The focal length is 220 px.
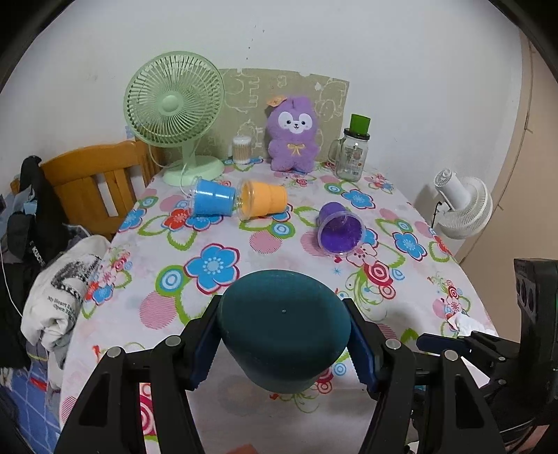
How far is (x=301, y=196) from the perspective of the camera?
47.8 centimetres

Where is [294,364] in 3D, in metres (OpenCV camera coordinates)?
(0.005, 0.047, 0.074)

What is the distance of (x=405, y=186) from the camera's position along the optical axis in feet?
2.55

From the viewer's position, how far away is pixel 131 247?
31.9cm

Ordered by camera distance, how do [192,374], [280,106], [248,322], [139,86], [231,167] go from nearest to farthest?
[192,374] < [248,322] < [139,86] < [280,106] < [231,167]

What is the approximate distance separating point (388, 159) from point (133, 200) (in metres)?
0.94

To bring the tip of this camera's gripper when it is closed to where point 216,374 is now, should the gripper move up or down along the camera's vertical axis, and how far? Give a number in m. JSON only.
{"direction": "down", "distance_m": 0.108}

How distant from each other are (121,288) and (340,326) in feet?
1.05

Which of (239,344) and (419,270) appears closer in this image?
(239,344)

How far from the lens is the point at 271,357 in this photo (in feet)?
0.24

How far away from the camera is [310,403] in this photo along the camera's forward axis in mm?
180

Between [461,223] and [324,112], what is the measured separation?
645mm

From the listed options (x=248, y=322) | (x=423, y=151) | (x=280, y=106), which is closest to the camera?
(x=248, y=322)

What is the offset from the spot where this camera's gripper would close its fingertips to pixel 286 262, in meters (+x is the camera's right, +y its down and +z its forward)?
(0.009, -0.007, 0.197)

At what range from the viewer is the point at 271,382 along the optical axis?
90mm

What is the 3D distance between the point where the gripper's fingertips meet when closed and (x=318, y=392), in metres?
0.14

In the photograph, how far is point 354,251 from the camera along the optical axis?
0.35m

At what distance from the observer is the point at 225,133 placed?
57.1 cm

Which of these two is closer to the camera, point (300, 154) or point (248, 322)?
point (248, 322)

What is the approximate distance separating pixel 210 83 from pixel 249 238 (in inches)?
12.69

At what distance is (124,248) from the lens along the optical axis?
31.4 centimetres

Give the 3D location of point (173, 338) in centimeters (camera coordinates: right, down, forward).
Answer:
(-4.5, 4.0, 7.6)

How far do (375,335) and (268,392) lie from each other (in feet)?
0.55

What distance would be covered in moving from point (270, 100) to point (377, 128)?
0.37 meters

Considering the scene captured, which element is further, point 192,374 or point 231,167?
point 231,167

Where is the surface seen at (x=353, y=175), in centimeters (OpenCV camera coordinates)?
(20.0, -19.0, 55.1)

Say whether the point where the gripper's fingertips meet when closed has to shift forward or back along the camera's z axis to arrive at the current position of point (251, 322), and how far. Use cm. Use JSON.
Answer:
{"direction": "back", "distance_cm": 4.7}
